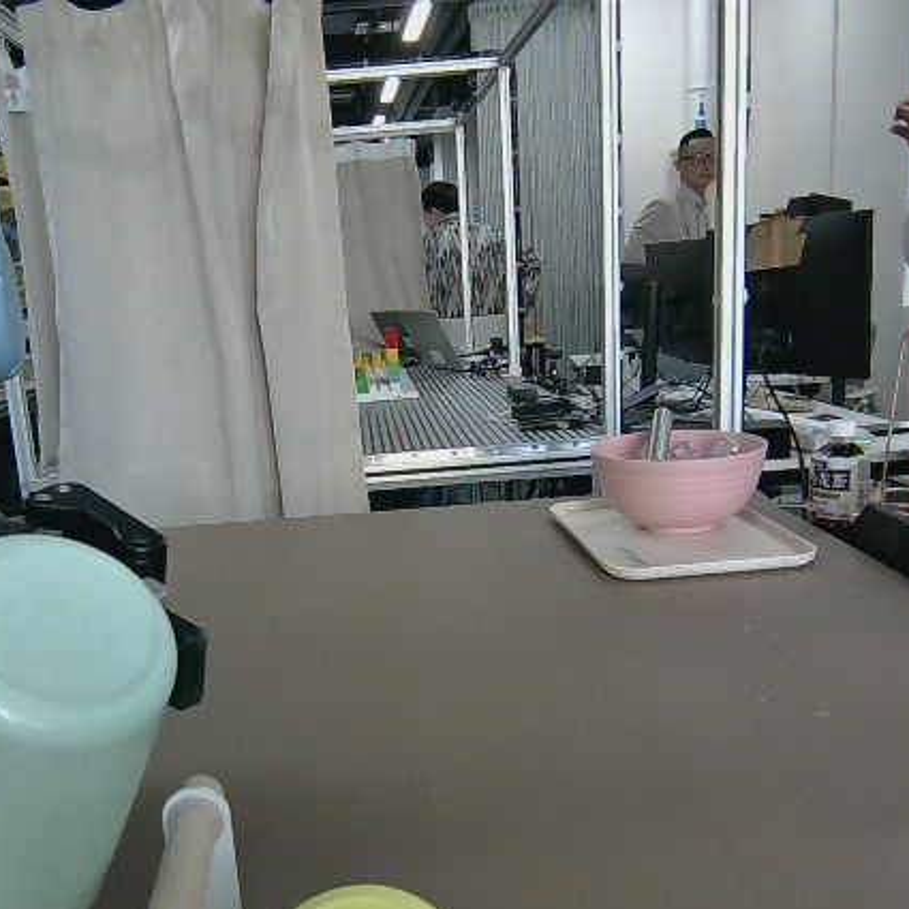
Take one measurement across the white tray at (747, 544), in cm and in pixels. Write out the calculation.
True span: about 25.1 cm
Edge pixels: (572, 536), (815, 553)
Span in the image = sqrt((815 - 572)^2 + (553 - 536)^2) = 244 px
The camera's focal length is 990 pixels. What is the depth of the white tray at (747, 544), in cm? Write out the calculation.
Distance from the camera = focal length * true span / span in the image = 990 * 25.1 / 244 = 101.8 cm
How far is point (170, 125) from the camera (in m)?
1.830
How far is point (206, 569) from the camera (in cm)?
115.8
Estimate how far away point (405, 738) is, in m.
0.701
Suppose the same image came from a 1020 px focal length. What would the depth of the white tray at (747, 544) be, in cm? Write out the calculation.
Distance from the camera = focal length * true span / span in the image = 1020 * 25.1 / 244 = 104.9 cm
